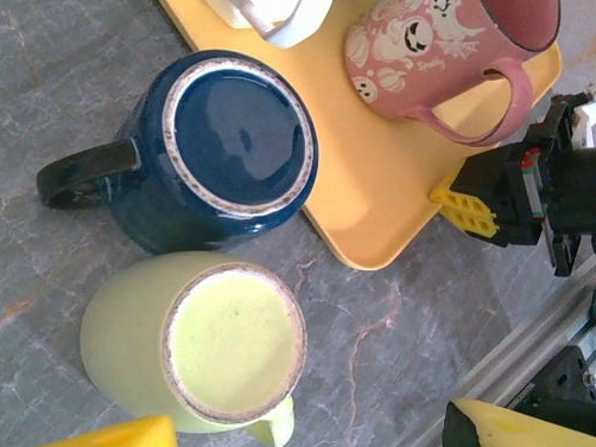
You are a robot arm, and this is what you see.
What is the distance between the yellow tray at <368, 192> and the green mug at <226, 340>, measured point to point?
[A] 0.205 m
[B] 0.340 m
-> [A] 0.205 m
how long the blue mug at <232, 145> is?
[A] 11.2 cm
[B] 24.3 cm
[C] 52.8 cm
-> [A] 11.2 cm
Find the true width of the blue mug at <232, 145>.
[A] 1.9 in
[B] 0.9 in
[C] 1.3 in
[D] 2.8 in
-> [D] 2.8 in
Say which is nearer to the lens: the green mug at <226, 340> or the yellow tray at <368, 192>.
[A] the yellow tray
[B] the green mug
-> [B] the green mug
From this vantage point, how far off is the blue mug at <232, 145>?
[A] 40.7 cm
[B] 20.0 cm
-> [B] 20.0 cm
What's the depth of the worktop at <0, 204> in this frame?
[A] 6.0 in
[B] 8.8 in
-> [B] 8.8 in
